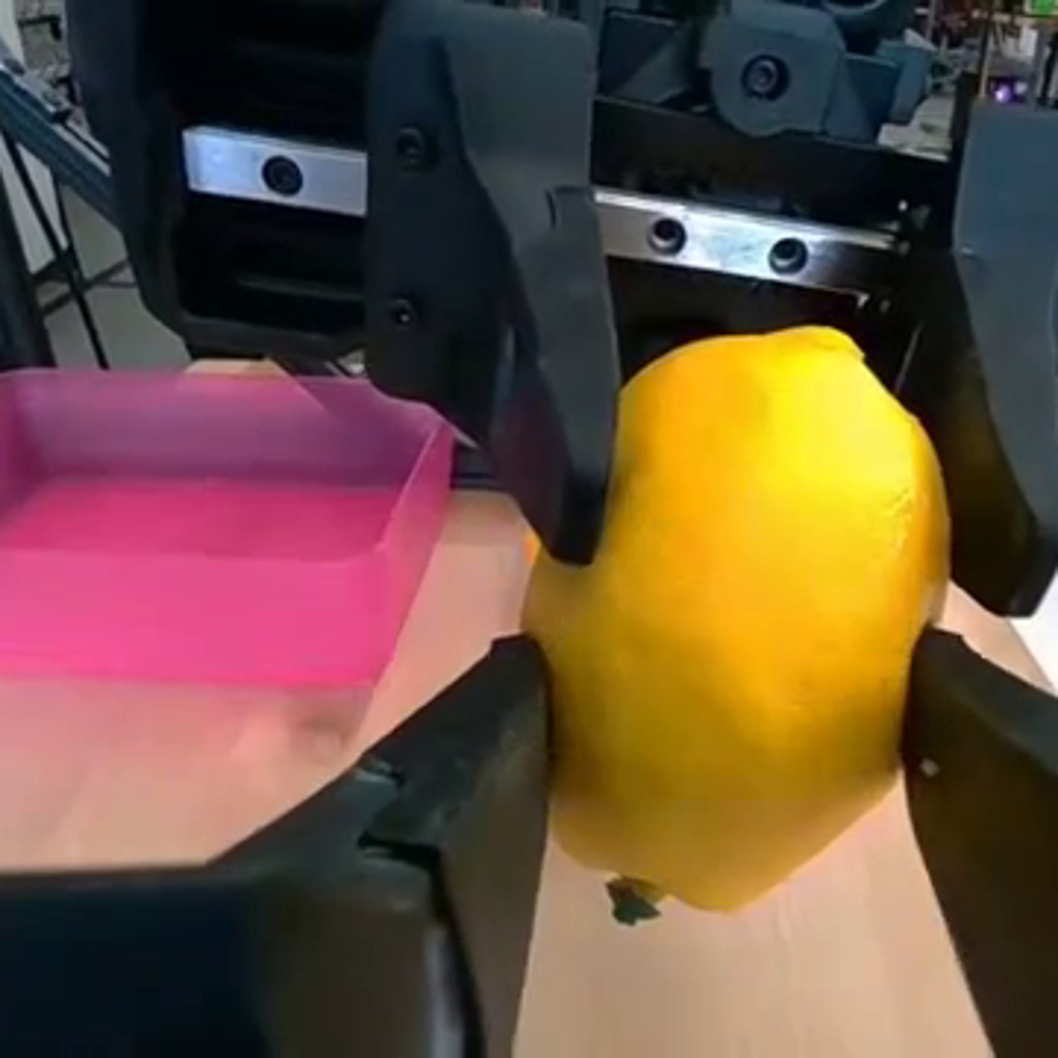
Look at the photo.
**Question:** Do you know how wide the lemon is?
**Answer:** ~4.2 centimetres.

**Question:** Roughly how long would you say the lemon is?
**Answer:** ~6.1 centimetres.

